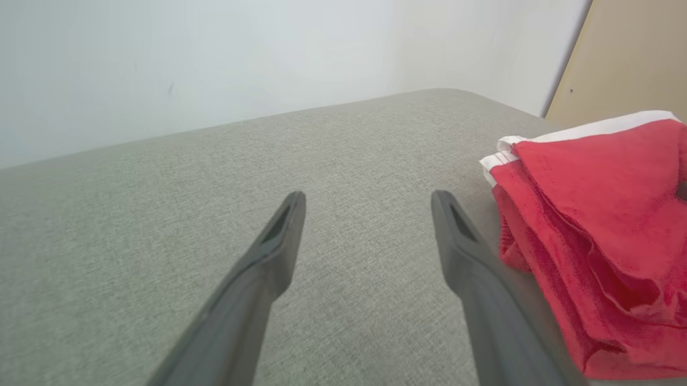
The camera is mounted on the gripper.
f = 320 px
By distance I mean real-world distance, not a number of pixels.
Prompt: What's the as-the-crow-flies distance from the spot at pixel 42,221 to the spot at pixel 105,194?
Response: 3.9 cm

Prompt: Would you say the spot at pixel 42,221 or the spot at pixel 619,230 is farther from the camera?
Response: The spot at pixel 42,221

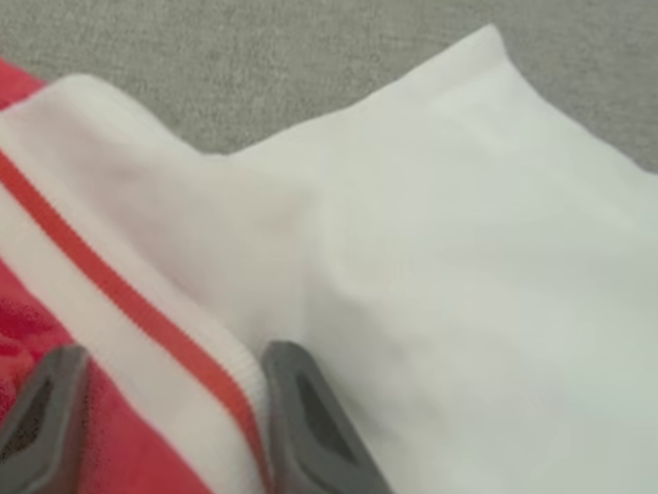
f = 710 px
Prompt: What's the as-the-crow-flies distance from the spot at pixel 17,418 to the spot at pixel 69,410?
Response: 0.7 cm

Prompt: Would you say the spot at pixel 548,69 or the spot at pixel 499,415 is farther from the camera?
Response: The spot at pixel 548,69

